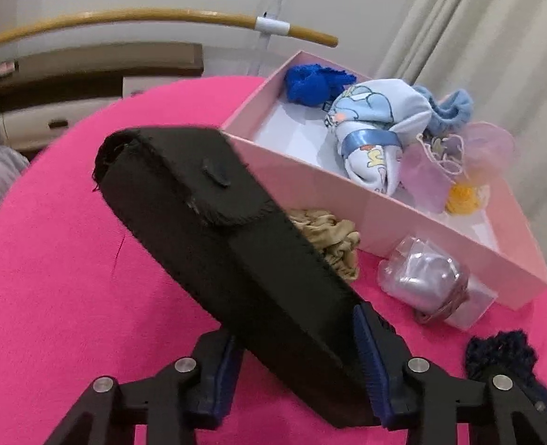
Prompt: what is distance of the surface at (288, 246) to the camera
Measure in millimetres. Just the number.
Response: 98

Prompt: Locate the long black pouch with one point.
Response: (223, 231)

